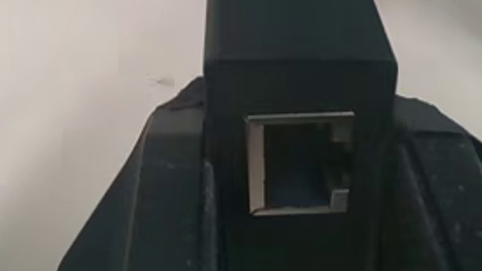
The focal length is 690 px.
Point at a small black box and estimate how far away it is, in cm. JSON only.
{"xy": [297, 55], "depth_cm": 7.0}
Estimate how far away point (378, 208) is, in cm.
7.6
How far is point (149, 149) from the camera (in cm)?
7.5
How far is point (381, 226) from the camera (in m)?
0.078
